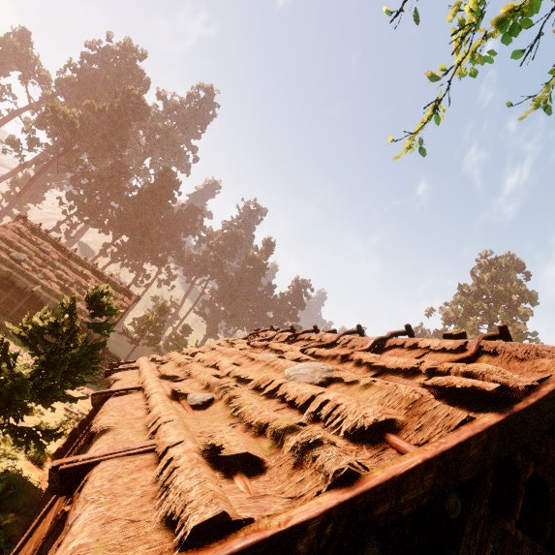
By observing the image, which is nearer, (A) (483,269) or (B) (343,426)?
(B) (343,426)

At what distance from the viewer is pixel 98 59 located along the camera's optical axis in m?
66.6

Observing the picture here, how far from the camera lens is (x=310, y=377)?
16.5ft

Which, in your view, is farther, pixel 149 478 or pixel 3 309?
pixel 3 309

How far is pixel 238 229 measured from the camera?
77120 mm

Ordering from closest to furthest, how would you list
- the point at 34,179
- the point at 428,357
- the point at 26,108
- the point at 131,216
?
the point at 428,357 → the point at 34,179 → the point at 131,216 → the point at 26,108

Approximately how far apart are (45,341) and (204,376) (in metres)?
5.66

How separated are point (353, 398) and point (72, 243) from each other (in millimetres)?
72543

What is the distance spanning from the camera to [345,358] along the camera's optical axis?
642 centimetres

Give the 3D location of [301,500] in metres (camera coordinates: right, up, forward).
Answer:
(0.18, -1.69, 2.44)

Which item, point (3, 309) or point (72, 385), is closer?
point (72, 385)

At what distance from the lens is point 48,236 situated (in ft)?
90.8

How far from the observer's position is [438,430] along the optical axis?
319 cm

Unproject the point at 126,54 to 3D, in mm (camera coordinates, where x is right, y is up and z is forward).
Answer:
(-35621, 52468, 69520)

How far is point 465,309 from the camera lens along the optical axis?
61.7m

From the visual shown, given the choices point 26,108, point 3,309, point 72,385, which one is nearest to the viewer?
point 72,385

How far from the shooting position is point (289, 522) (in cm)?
217

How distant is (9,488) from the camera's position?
820 cm

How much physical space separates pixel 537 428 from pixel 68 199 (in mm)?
57689

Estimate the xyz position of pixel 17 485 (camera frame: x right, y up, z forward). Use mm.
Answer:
(-7130, -5689, 8427)

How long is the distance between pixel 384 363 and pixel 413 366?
0.46 meters

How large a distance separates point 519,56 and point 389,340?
5.41 meters

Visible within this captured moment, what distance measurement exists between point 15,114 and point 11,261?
5656 cm
